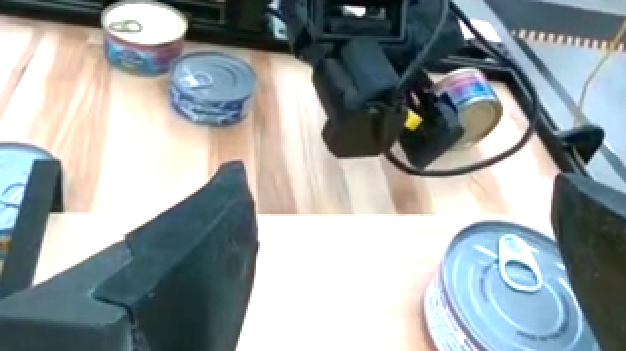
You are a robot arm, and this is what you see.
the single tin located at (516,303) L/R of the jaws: right
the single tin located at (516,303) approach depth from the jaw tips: 111 mm
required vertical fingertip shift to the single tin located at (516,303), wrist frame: 124 mm down
